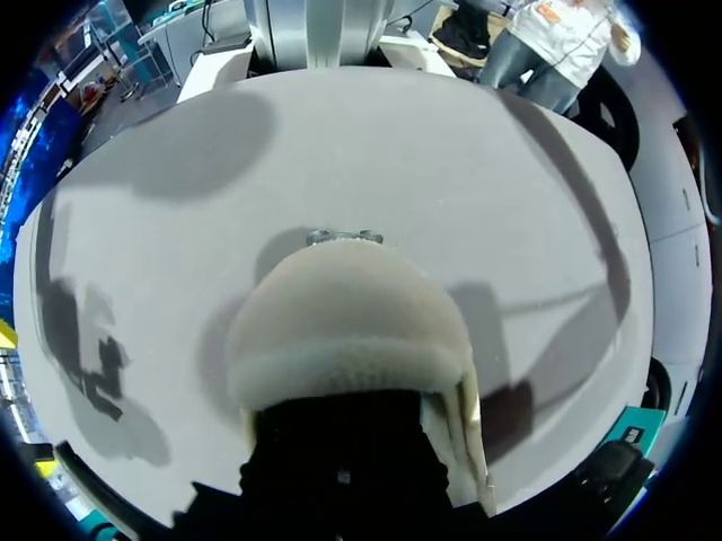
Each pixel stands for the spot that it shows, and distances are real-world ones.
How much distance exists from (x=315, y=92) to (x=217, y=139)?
0.10 m

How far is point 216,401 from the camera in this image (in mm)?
129

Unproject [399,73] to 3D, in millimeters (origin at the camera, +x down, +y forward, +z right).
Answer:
(-214, 191, 51)

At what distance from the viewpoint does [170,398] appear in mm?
123

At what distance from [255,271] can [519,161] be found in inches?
10.55

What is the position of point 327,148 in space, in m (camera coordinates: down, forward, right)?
(-0.093, 0.166, -0.020)

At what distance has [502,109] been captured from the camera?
0.661 feet

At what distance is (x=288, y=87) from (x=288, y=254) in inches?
6.64

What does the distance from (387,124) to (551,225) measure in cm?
19.1

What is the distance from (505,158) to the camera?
0.18 m

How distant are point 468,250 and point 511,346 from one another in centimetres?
8.8

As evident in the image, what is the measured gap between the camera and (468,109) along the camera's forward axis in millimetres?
192

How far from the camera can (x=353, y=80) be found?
18.2 cm

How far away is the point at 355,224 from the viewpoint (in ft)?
0.52

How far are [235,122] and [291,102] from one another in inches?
2.11

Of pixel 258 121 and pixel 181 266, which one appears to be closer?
pixel 181 266

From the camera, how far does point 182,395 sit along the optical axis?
4.94 inches

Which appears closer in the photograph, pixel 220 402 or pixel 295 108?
pixel 220 402

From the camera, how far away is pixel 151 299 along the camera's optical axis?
0.439 feet

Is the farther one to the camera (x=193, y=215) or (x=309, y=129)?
(x=309, y=129)

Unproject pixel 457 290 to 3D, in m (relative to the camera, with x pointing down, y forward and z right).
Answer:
(0.014, 0.158, 0.074)
